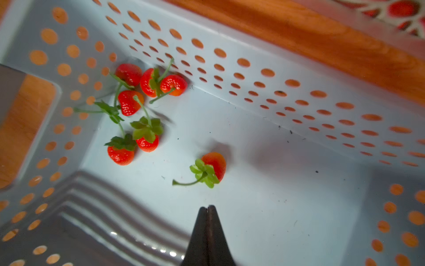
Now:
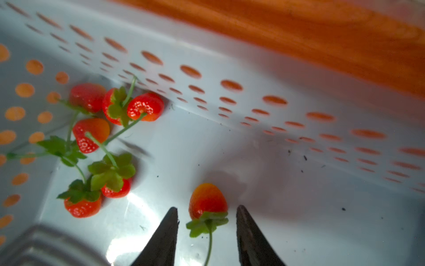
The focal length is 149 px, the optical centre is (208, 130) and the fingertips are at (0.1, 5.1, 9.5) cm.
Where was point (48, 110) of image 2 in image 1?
[100, 80]
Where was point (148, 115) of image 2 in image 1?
[175, 90]
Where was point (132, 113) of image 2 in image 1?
[164, 87]
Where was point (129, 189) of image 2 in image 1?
[157, 146]
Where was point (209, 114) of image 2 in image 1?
[222, 93]
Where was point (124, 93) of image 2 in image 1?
[157, 73]
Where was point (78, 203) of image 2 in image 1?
[118, 151]
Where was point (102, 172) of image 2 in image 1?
[140, 128]
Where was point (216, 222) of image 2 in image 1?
[215, 180]
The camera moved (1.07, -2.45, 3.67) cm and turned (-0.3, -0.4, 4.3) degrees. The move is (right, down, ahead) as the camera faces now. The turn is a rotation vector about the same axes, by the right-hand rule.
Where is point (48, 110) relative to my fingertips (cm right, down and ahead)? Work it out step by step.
In image 1: (100, 80)
Lens distortion: small
Corrected for the turn = (100, 80) rotated by (0.3, 0.4, -4.3) degrees = (98, 88)
Parallax in x = 98 - 48 = 50 px
Pixels from centre = 98 - 208 = -110 px
Depth = (focal length · move right - pixels from centre · move ahead) / parallax = (149 · 1.07 - (-110) · 3.67) / 50 = (159.43 - (-403.7)) / 50 = 563.13 / 50 = 11.3 cm
Right of the camera = (x - centre x) · depth / focal length = (48 - 208) · 11.3 / 149 = -12.1 cm
Down from the camera = (y - centre y) · depth / focal length = (110 - 130) · 11.3 / 149 = -1.5 cm
Offset = (right, down, depth) - fingertips = (-12.1, -1.5, 11.3) - (0.1, 5.1, 9.5) = (-12.2, -6.6, 1.8) cm
Is that point where the fingertips would close? no
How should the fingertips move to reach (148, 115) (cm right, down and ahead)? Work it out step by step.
In image 1: (175, 90)
Lens distortion: small
Corrected for the turn = (175, 90) rotated by (0.3, 0.4, -4.3) degrees = (173, 92)
Parallax in x = 173 - 148 = 25 px
Pixels from centre = 173 - 208 = -35 px
Depth = (focal length · move right - pixels from centre · move ahead) / parallax = (149 · 1.07 - (-35) · 3.67) / 25 = (159.43 - (-128.45)) / 25 = 287.88 / 25 = 11.5 cm
Right of the camera = (x - centre x) · depth / focal length = (148 - 208) · 11.5 / 149 = -4.6 cm
Down from the camera = (y - centre y) · depth / focal length = (115 - 130) · 11.5 / 149 = -1.2 cm
Offset = (right, down, depth) - fingertips = (-4.6, -1.2, 11.5) - (0.1, 5.1, 9.5) = (-4.7, -6.3, 2.0) cm
Is that point where the fingertips would close? no
